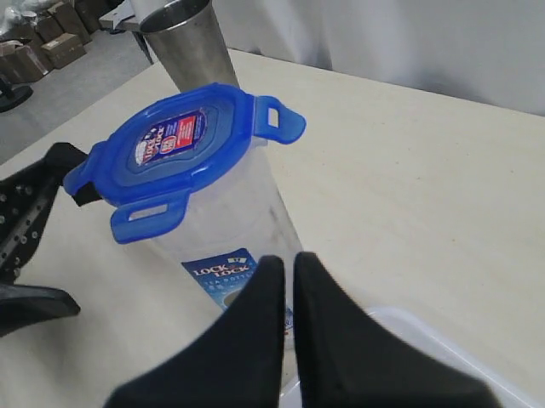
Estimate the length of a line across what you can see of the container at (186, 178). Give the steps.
True span ≈ 10.1 cm
Edge pixels: (176, 260), (277, 99)
Span in the image = √((277 - 176)² + (260 - 99)²) = 190 px
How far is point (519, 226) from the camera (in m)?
0.324
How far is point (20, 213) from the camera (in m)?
0.304
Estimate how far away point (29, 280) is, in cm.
46.0
